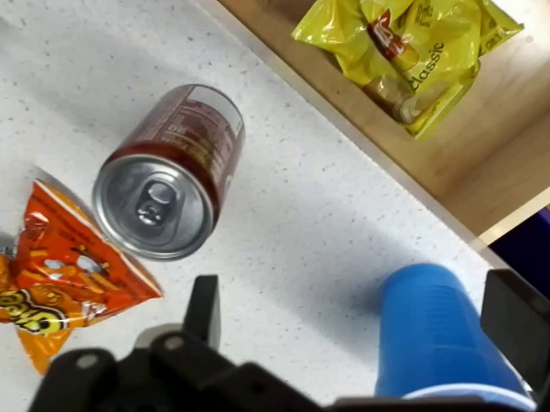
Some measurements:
gripper aperture needed for the dark red can? Round it.
=> roughly 5 cm
How far is the yellow chips bag from me, looking through this camera? Round it.
=> roughly 36 cm
Which of the orange snack packet and the dark red can is at the greater distance from the camera?
=> the orange snack packet
